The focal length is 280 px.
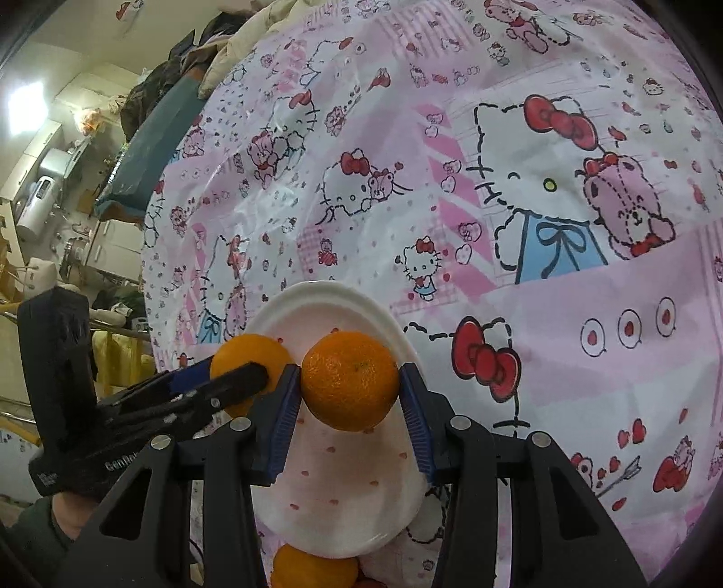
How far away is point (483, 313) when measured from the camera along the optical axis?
0.13m

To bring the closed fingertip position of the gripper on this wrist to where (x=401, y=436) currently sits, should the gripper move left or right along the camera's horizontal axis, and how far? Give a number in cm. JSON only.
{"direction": "right", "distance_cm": 2.9}

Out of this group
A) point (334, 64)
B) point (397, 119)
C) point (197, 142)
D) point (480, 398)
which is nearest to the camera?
point (480, 398)

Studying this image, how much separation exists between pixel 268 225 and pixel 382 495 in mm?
250

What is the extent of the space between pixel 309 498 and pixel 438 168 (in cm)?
26.0

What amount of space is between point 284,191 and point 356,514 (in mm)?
286

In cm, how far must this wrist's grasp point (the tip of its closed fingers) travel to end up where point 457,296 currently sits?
7.2

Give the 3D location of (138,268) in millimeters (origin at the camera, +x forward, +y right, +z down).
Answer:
(1855, -1803, -272)

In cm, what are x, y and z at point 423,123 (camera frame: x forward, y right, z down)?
(18.5, 5.8, -14.2)

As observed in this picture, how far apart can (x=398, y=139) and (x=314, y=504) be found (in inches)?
11.40

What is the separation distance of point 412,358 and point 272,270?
159 mm

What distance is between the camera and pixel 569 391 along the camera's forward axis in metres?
0.09

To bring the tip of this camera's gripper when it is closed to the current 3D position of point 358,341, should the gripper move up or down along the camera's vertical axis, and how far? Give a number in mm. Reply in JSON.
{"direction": "up", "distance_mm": 20}

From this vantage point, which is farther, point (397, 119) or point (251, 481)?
point (397, 119)

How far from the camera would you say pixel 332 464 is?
0.576ft

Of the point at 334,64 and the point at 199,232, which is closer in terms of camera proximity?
the point at 334,64

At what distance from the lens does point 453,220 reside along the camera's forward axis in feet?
0.51

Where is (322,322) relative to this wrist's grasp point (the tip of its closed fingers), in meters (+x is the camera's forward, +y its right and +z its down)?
(0.074, -0.021, -0.021)

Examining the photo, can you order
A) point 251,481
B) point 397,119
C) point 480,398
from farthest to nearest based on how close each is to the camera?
point 397,119 > point 480,398 > point 251,481

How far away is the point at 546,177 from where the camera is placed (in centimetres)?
11.7

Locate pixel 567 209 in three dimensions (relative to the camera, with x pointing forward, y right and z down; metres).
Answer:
(0.108, 0.114, -0.048)

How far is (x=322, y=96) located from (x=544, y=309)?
0.30 m

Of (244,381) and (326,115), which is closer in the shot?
(244,381)

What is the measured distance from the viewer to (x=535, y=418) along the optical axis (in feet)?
0.33

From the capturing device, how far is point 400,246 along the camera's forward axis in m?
0.18

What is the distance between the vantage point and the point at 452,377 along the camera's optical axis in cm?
13.8

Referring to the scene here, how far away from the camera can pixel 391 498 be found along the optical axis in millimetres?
132
